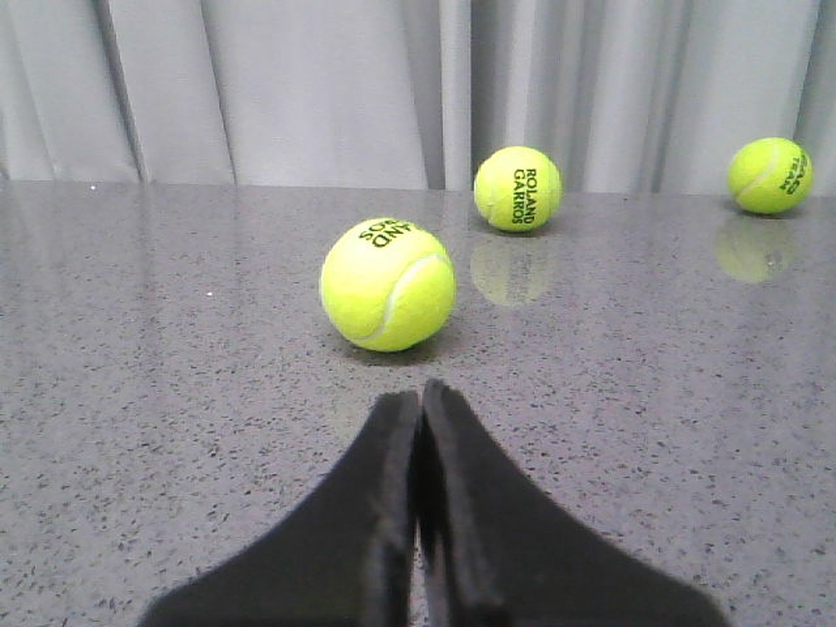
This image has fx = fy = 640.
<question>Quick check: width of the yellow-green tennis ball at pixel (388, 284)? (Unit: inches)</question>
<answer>2.7 in.</answer>
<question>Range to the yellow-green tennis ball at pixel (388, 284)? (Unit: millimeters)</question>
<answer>299 mm.</answer>
